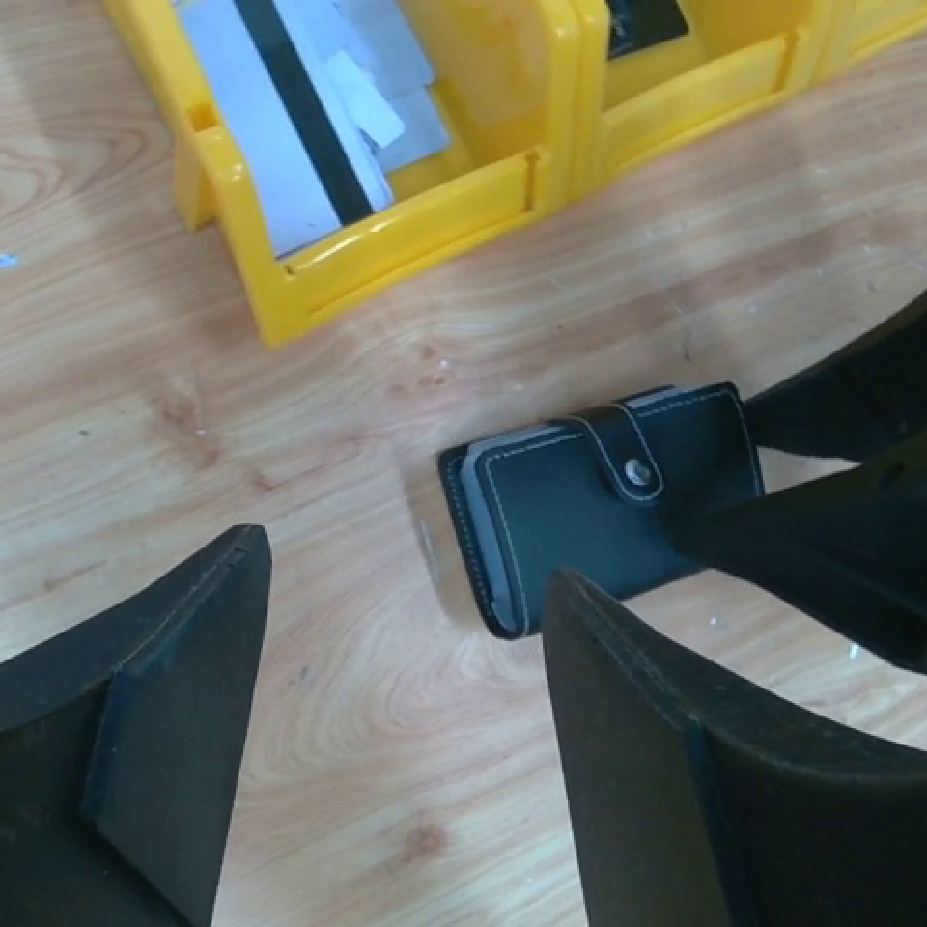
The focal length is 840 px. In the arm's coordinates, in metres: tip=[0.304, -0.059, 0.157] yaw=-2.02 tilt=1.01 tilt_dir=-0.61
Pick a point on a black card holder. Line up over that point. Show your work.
Black card holder: at (570, 491)
Spot straight below the gripper: (290, 569)
Offset right in the picture ≈ 0.088 m
Offset up in the picture ≈ 0.028 m
Picture right, in the arm's axes = (cos(yaw), sin(yaw)) = (cos(-2.02), sin(-2.02)) = (-0.434, -0.901)
Picture up, in the arm's axes = (-sin(yaw), cos(yaw)) = (0.901, -0.434)
Move = offset right × picture right + offset up × picture up = 0.088 × (-0.434, -0.901) + 0.028 × (0.901, -0.434) = (-0.013, -0.091) m
New position = tip + move = (0.304, -0.059) + (-0.013, -0.091) = (0.291, -0.150) m
Distance to move = √((-0.013)² + (-0.091)²) = 0.092 m
Lined up before the move (within 0.02 m)? 0.092 ≥ 0.02, so no
